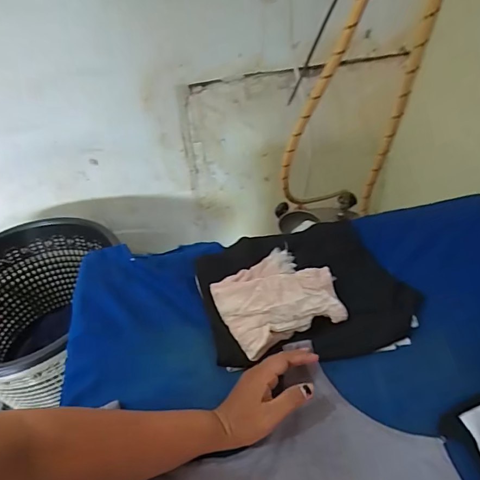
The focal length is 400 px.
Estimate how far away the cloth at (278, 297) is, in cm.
56.2
